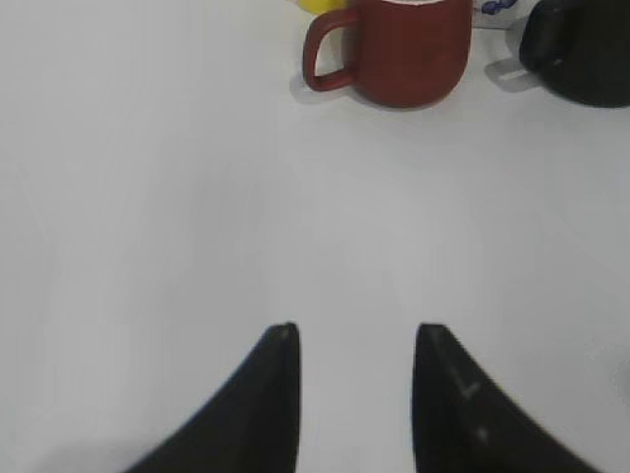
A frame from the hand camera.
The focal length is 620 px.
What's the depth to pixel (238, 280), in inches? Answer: 13.4 in, roughly.
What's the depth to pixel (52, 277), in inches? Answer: 13.7 in, roughly.
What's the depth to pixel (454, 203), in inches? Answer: 14.6 in, roughly.
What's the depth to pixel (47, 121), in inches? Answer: 17.0 in, roughly.
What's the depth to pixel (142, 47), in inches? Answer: 19.0 in, roughly.
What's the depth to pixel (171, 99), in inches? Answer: 17.4 in, roughly.
